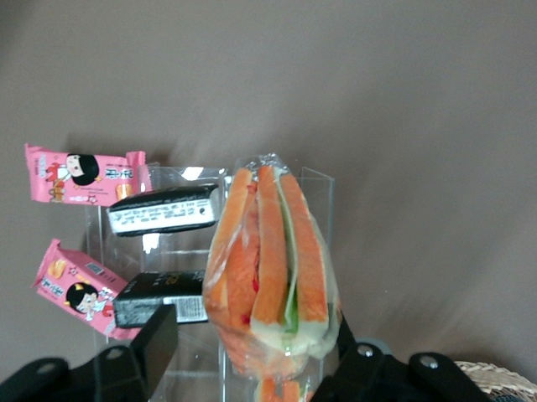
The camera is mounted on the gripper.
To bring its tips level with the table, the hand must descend 22.3 cm.
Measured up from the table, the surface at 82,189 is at 6.6 cm.
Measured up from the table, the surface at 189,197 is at 13.9 cm.
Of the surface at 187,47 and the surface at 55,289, the surface at 187,47 is lower.
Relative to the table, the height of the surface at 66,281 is 6.8 cm.
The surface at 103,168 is 6.5 cm above the table.
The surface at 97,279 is 6.5 cm above the table.
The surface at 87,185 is 6.6 cm above the table.
